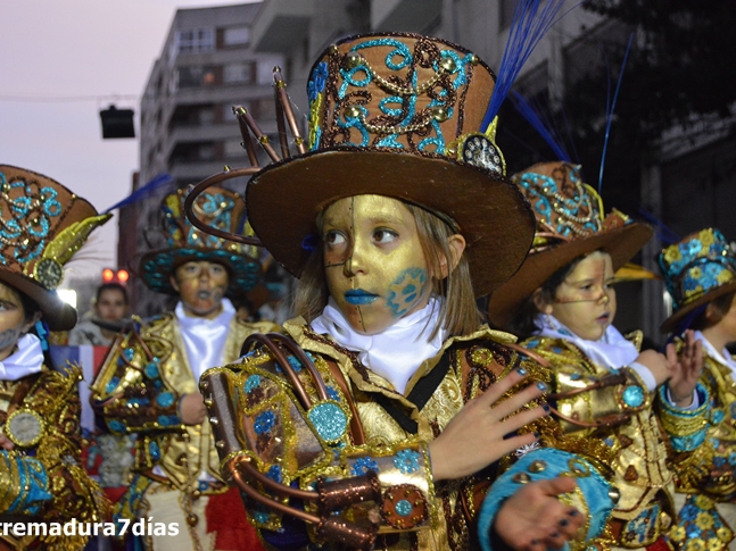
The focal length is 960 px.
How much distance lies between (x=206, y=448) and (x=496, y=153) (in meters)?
3.57

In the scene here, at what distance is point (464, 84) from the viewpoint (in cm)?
296

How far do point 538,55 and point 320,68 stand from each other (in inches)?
442

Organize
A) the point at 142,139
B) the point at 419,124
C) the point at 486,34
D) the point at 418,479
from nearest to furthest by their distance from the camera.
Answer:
1. the point at 418,479
2. the point at 419,124
3. the point at 486,34
4. the point at 142,139

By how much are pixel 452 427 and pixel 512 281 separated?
2.51 meters

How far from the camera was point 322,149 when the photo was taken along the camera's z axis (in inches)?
107

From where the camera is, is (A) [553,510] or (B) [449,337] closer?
(A) [553,510]

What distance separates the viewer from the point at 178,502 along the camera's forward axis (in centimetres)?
566

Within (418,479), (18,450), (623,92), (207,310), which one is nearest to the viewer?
(418,479)

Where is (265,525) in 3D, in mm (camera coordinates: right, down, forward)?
(-267, 652, 2495)

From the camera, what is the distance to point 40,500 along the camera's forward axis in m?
4.47

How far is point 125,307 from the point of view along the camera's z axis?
9616 millimetres

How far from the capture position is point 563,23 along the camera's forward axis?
13492 millimetres

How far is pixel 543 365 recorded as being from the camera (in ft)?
10.6

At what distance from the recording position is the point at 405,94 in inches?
114

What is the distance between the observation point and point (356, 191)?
9.50 ft

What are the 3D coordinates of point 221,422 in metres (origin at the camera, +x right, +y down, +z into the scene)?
(-0.40, 0.40, 2.63)

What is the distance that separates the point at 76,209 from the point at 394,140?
2754 mm

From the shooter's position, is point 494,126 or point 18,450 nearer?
point 494,126

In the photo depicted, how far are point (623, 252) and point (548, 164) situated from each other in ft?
2.10

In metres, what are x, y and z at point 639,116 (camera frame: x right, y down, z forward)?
(2.70, -1.58, 9.57)

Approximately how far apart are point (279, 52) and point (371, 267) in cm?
2974
